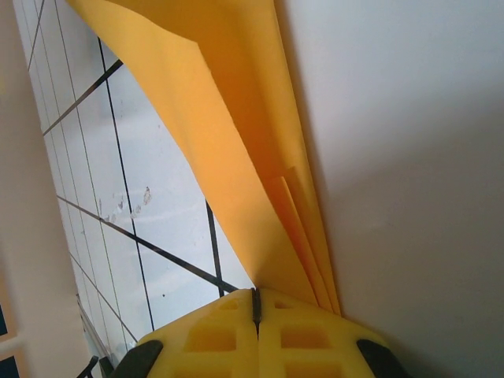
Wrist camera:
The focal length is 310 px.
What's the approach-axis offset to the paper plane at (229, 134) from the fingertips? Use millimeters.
9 mm

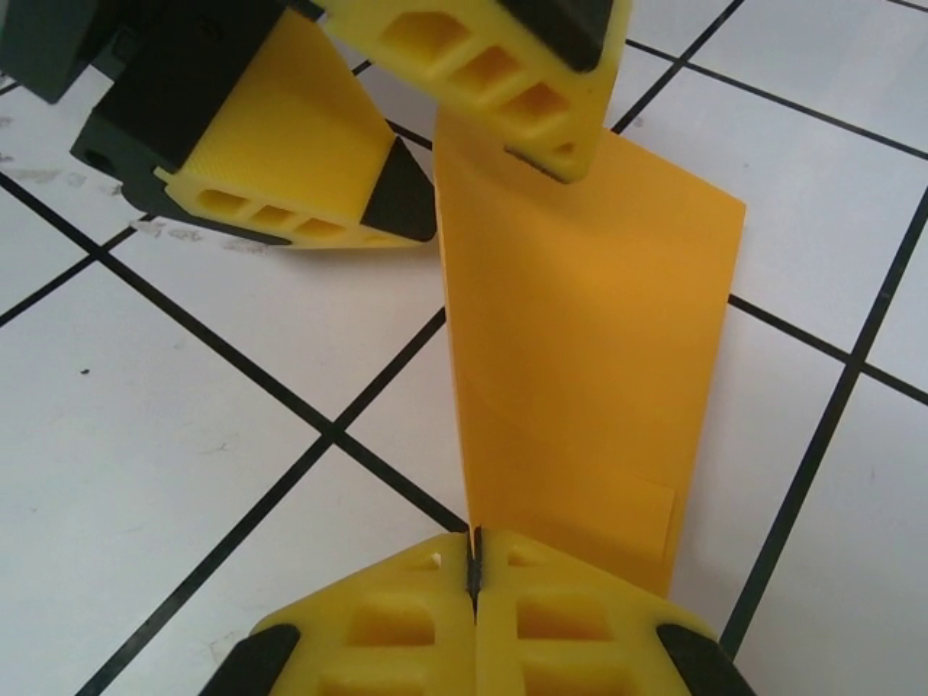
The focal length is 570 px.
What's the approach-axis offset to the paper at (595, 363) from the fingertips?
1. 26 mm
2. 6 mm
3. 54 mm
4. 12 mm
3

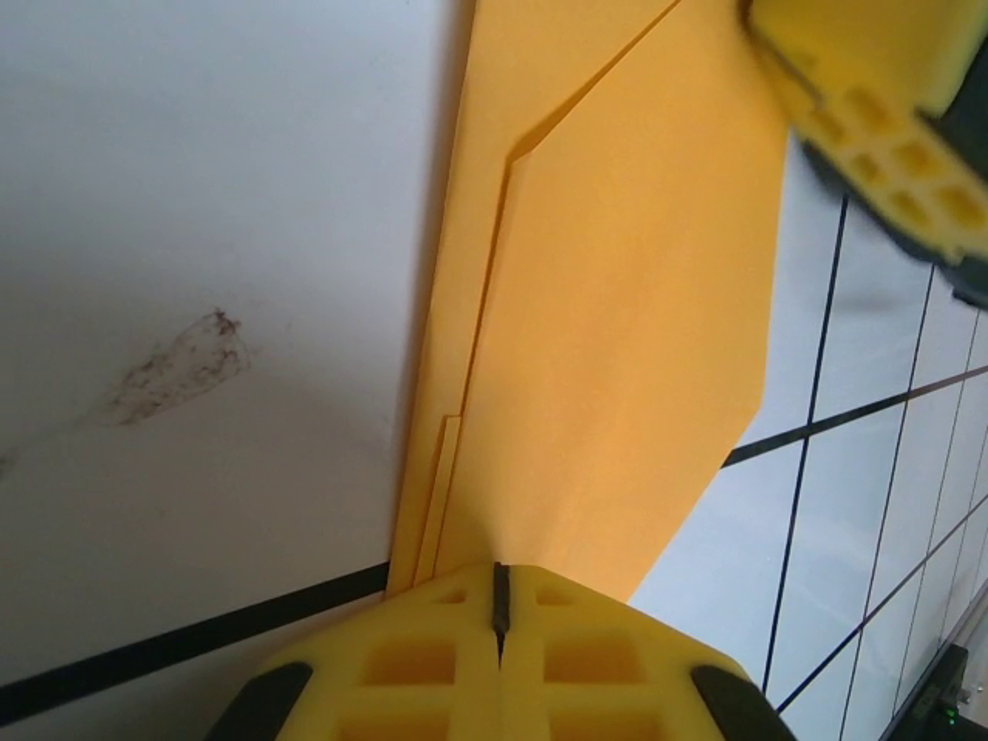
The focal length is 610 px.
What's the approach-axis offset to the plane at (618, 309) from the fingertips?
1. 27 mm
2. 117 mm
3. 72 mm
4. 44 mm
1

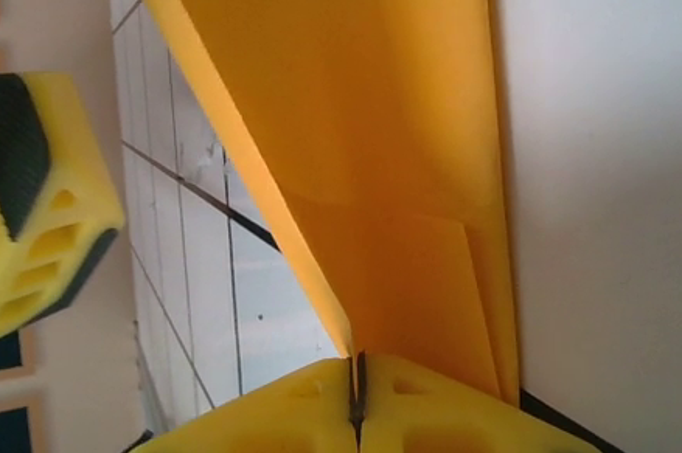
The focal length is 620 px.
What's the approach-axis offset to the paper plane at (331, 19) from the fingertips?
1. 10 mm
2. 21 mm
2

